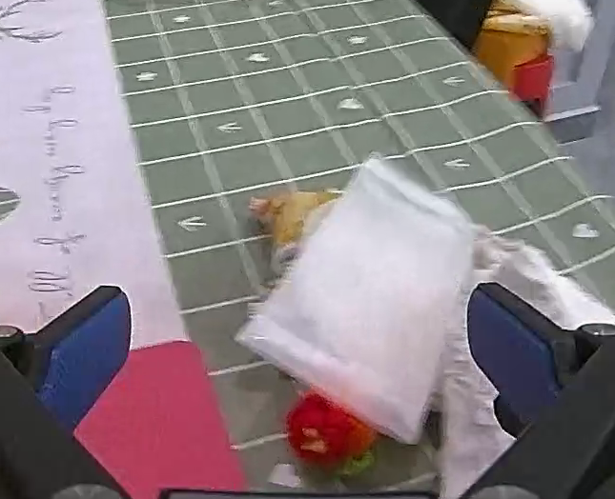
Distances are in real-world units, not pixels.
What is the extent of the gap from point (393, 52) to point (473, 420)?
380mm

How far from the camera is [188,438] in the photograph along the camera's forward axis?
222 millimetres

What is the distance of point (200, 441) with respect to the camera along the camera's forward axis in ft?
0.726

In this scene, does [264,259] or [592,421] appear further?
[264,259]

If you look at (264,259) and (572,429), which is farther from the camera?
(264,259)

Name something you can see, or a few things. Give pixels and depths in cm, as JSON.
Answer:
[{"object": "bag", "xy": [371, 302], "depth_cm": 34.2}, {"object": "tablecloth", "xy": [312, 72], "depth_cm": 58.9}]

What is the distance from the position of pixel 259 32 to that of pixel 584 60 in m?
1.218

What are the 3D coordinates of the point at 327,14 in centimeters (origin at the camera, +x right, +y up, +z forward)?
(2.0, 22.5, 66.0)

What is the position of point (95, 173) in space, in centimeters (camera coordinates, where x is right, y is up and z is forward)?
(-14.9, 5.1, 48.6)

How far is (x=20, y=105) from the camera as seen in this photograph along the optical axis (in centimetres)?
54.2

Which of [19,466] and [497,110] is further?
[497,110]

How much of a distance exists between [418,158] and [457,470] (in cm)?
25.3

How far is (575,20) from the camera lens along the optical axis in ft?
3.419

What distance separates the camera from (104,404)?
228 millimetres

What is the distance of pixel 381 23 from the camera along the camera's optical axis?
2.142 ft

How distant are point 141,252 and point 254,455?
157 mm

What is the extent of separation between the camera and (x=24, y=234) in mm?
440

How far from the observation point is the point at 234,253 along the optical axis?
44.2cm
